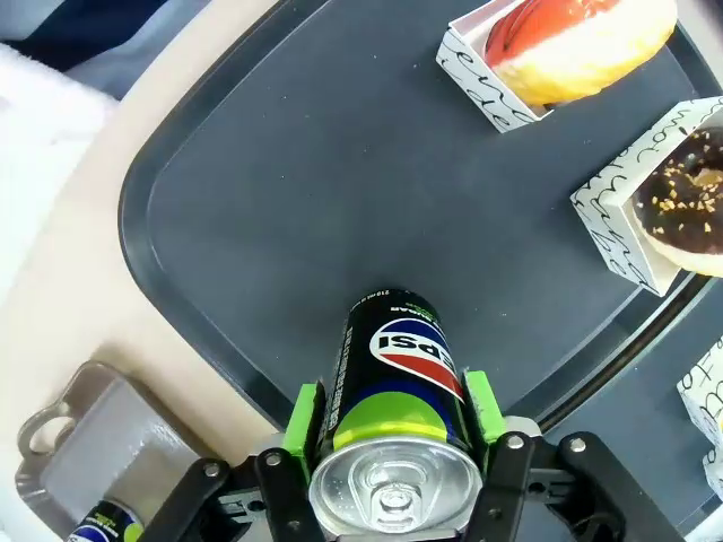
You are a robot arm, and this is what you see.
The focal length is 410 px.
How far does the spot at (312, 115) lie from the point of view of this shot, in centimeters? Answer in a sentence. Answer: The spot at (312, 115) appears at a camera distance of 18.7 centimetres.
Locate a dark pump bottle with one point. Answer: The camera can't see the dark pump bottle from here.
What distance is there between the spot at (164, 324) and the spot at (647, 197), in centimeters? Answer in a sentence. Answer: A string stretched from the spot at (164, 324) to the spot at (647, 197) would measure 26.4 centimetres.
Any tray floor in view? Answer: Yes
